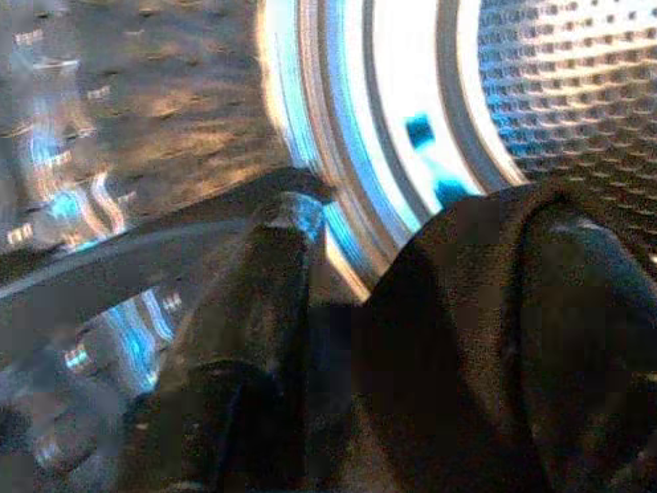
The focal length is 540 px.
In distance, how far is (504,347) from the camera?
7.9cm

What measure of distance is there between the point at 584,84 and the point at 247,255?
39.9 cm

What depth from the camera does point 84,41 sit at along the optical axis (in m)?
0.311

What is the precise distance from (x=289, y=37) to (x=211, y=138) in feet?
0.349

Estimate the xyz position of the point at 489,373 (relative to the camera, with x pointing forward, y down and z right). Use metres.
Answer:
(0.081, 0.019, 0.024)

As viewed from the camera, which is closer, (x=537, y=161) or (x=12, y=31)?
(x=12, y=31)

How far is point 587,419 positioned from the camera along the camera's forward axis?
0.068 meters

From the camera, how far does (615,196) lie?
15.79 inches

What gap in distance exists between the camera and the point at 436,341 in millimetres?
91

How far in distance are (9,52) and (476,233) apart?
29.0 centimetres

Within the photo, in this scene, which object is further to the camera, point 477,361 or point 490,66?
point 490,66

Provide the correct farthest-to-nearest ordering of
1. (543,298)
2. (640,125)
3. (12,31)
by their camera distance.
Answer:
(640,125)
(12,31)
(543,298)

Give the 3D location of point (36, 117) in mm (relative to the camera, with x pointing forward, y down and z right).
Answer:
(301, -73, -166)

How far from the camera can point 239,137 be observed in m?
0.443

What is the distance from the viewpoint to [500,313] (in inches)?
3.11

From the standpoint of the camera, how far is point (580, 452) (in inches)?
2.70

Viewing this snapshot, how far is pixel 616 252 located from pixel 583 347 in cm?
1.3

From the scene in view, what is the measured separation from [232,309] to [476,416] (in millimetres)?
43

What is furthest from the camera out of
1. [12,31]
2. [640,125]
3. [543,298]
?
[640,125]

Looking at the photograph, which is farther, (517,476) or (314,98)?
(314,98)

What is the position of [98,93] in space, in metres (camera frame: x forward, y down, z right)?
(0.331, -0.096, -0.144)

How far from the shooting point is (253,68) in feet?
1.427

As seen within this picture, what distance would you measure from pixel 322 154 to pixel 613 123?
0.231 metres
